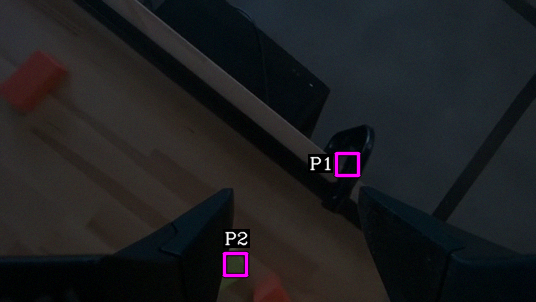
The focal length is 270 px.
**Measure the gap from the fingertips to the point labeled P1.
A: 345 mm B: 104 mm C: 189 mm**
C

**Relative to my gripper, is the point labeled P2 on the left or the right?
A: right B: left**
B

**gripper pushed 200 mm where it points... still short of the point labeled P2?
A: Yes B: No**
B

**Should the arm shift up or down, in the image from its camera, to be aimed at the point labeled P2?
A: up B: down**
B

